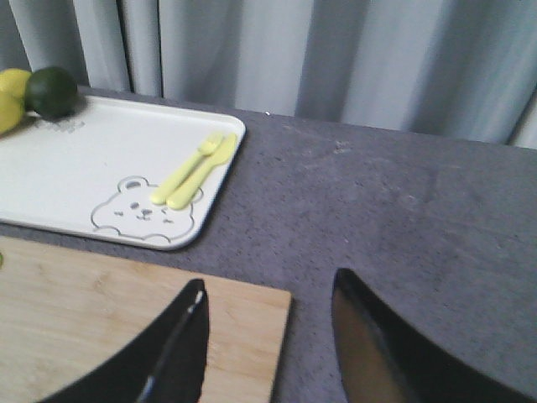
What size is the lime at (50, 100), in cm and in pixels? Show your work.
Physical span ≈ 7.1 cm
Endpoints: (50, 67), (50, 119)
Apparent span = 119 - 67 = 52 px
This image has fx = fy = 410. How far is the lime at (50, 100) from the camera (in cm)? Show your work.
Depth = focal length · physical span / apparent span = 410 · 7.1 / 52 = 56.0 cm
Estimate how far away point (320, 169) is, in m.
0.548
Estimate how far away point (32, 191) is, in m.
0.484
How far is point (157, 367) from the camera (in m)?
0.072
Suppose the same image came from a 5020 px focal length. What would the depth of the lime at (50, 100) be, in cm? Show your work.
Depth = focal length · physical span / apparent span = 5020 · 7.1 / 52 = 685.4 cm
